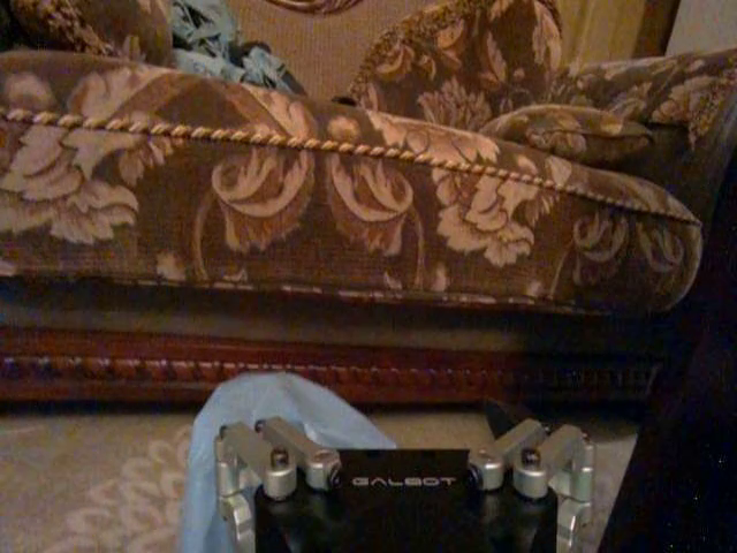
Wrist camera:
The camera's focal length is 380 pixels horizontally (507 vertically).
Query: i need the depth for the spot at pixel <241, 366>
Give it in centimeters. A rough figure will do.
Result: About 64cm from the camera.
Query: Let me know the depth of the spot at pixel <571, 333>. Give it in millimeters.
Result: Estimated at 848mm.
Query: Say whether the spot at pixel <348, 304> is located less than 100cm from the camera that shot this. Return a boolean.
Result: true
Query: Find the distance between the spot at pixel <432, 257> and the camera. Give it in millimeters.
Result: 595mm or so.
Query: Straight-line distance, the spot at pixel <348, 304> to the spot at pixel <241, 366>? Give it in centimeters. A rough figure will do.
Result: Straight line: 20cm.
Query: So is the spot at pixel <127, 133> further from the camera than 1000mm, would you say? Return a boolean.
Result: false
